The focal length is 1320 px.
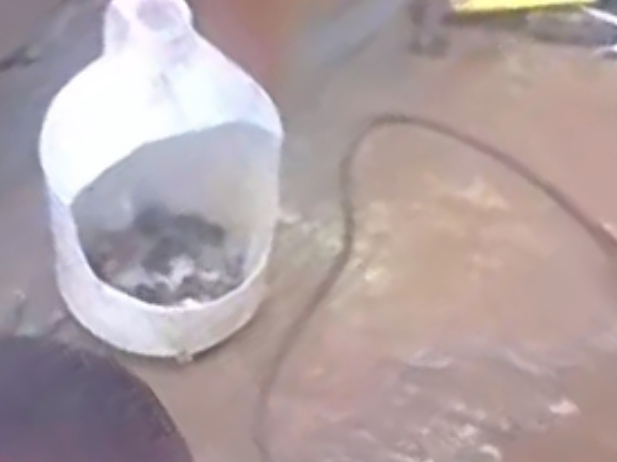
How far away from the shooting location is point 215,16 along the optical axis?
1.05m

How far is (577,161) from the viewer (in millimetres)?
1104

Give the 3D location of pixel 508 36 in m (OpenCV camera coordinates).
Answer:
(0.171, -0.167, 1.153)

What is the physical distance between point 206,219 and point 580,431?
32.2 cm

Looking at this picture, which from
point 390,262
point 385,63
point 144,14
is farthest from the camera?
point 385,63

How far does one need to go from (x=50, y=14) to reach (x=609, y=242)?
46.8cm

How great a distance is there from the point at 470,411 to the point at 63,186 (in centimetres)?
34.1

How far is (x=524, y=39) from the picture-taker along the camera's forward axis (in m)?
1.15

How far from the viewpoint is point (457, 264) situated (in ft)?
3.41

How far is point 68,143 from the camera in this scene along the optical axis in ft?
2.69

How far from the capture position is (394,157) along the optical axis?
1.10 metres

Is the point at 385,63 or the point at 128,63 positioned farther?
the point at 385,63

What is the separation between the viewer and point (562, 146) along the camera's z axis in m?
1.11

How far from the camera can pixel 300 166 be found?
1.14m

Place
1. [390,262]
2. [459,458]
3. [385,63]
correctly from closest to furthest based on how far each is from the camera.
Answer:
[459,458], [390,262], [385,63]

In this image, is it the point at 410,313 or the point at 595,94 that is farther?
the point at 595,94

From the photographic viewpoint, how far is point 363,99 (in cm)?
113.4

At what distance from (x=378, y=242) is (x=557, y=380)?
17.4cm

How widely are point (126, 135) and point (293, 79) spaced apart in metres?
0.33

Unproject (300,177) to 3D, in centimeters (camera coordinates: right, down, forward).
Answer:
(-0.7, -4.6, 113.7)

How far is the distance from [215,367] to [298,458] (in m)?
0.09

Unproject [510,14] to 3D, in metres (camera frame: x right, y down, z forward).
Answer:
(0.173, -0.186, 1.153)
